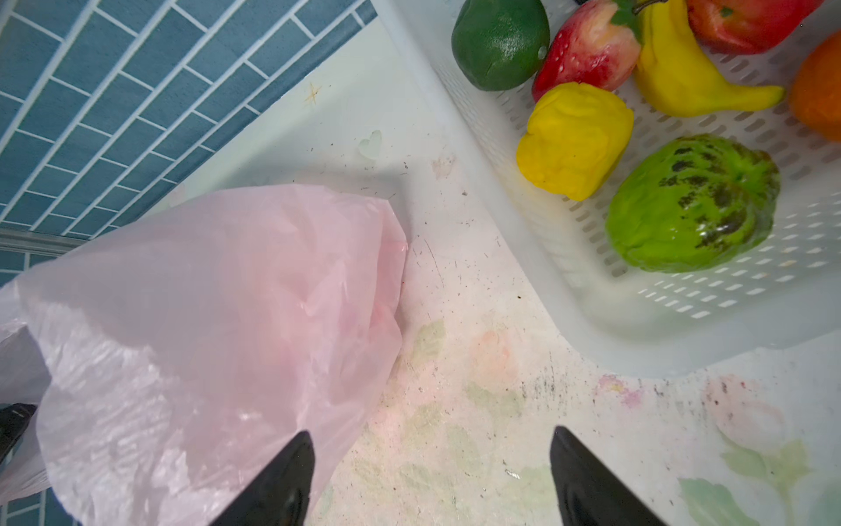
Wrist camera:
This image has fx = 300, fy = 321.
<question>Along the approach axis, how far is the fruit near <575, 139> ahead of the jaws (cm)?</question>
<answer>Around 13.7 centimeters</answer>
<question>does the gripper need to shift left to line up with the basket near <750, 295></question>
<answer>No</answer>
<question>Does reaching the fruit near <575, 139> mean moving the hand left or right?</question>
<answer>Right</answer>
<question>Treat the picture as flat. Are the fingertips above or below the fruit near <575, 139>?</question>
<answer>Below</answer>
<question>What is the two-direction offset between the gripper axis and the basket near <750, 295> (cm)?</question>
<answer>14.0 centimeters right and 2.3 centimeters up</answer>
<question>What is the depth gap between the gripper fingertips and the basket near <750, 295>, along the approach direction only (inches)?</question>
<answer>Around 1.9 inches</answer>
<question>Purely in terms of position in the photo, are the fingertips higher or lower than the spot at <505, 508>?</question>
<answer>Higher</answer>
